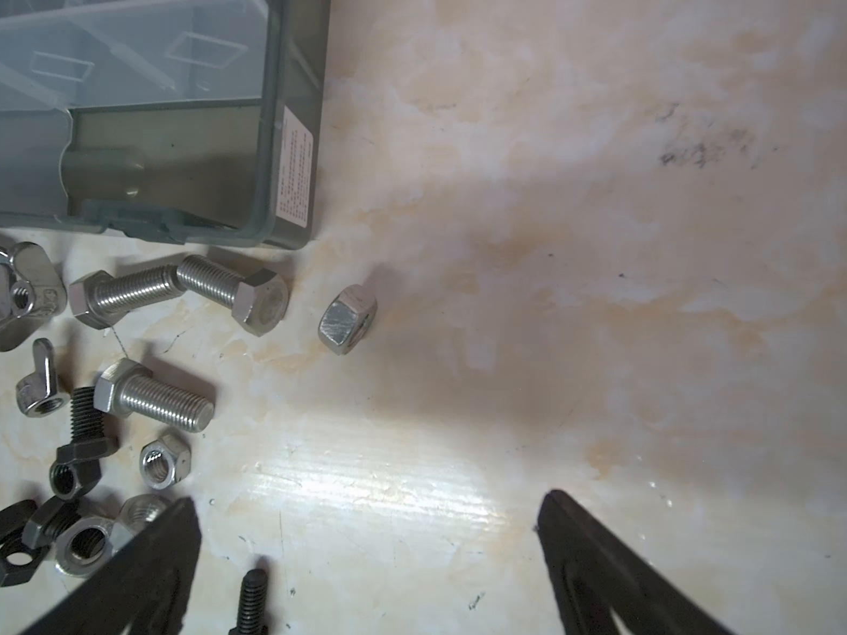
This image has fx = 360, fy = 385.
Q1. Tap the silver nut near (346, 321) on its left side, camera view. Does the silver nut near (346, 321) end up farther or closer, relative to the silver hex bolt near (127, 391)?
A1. farther

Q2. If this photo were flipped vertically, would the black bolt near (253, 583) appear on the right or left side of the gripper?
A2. left

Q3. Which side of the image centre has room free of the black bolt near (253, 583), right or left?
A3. right

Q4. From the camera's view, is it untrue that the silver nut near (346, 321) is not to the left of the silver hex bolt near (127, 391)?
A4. no

